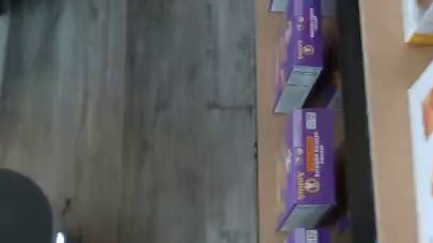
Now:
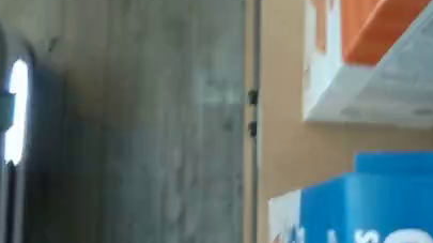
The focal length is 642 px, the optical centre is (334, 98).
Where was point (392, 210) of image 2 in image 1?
out of view
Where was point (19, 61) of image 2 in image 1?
[59, 234]
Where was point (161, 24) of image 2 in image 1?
[175, 178]
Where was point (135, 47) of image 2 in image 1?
[148, 203]
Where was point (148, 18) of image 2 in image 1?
[161, 174]
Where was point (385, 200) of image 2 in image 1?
out of view
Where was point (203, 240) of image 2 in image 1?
out of view
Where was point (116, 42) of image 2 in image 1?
[129, 199]
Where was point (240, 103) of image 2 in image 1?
out of view
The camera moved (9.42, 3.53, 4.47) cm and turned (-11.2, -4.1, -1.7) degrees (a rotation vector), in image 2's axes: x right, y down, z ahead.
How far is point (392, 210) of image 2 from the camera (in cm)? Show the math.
In image 1: out of view, so can't triangulate
Estimated depth: about 12.9 cm
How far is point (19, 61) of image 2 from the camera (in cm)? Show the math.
In image 1: (59, 234)
Lens distortion: too large to triangulate
Estimated depth: about 74.1 cm
